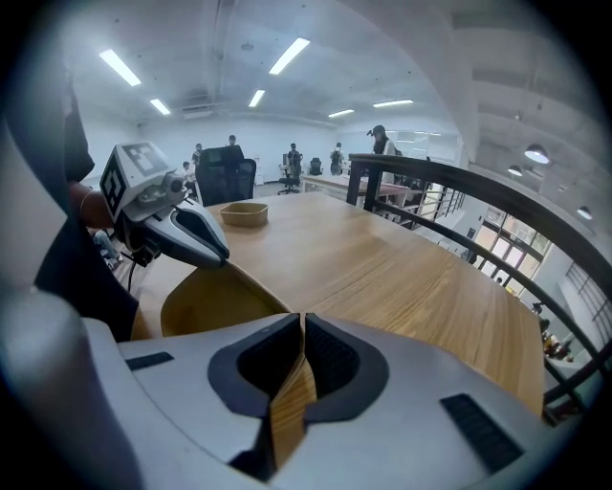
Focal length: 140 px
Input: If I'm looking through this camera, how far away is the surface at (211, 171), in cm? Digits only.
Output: 100.3
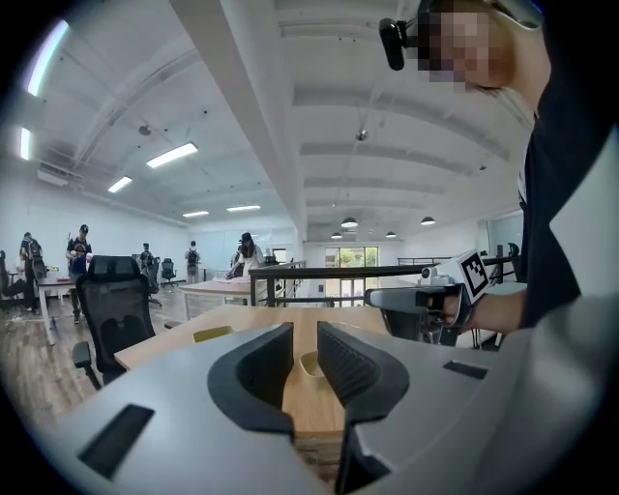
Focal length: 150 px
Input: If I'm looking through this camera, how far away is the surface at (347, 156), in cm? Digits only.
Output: 338.7
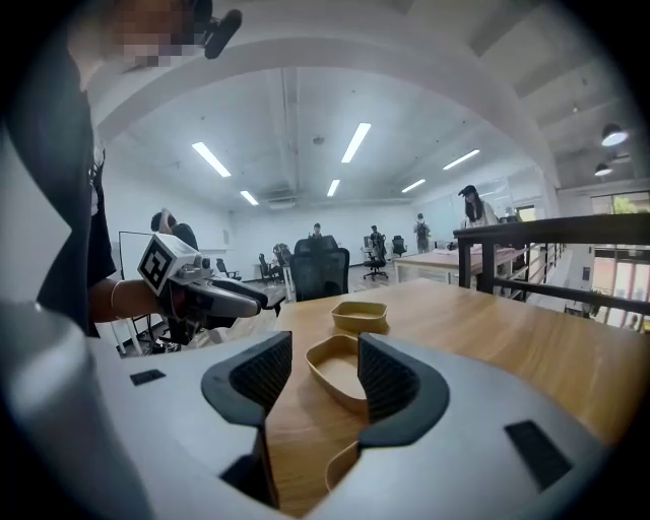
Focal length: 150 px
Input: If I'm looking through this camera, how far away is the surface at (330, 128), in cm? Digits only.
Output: 274.7
